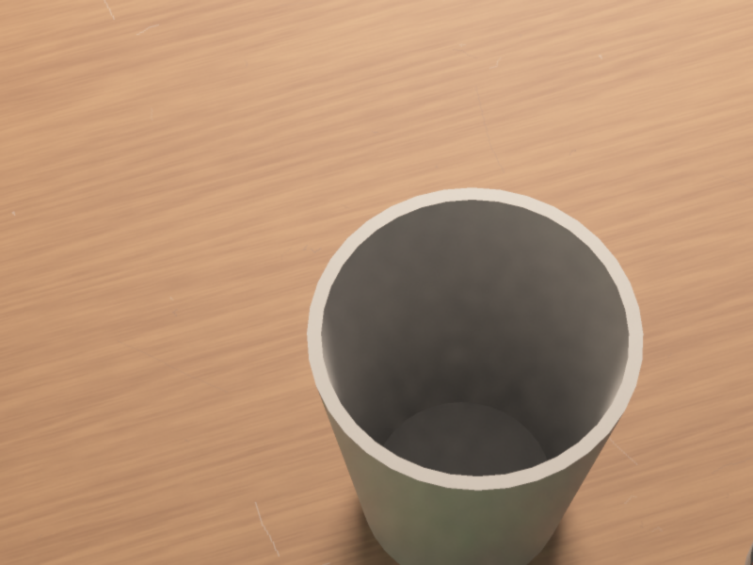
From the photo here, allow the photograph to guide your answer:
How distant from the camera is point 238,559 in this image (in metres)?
0.534

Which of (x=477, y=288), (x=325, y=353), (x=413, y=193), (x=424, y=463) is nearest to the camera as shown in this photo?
(x=325, y=353)

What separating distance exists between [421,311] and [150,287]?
0.297ft

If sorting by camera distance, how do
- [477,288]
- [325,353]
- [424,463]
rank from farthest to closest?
[424,463] > [477,288] > [325,353]

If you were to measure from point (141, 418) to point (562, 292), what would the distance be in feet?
0.399

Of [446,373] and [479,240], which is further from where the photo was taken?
[446,373]

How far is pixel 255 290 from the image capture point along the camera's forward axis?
568 millimetres

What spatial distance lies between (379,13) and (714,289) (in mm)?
123

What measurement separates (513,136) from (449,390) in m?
0.083

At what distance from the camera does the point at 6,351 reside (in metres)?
0.560

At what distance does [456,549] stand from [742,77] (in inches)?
6.90

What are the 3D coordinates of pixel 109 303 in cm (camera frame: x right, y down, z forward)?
(-6.9, 0.6, 56.7)

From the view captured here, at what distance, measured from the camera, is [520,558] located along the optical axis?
1.702 ft

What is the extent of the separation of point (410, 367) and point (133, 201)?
99mm

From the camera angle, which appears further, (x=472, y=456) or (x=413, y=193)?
(x=413, y=193)

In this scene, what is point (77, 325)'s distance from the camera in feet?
1.849

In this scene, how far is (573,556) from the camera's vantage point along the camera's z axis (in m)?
0.534

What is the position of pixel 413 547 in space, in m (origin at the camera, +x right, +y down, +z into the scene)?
(0.009, 0.062, 0.507)

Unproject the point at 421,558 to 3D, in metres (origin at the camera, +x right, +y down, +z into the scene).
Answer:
(0.011, 0.065, 0.514)

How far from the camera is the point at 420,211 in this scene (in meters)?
0.479

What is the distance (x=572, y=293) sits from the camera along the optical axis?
0.490m

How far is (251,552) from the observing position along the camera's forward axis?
1.755 ft
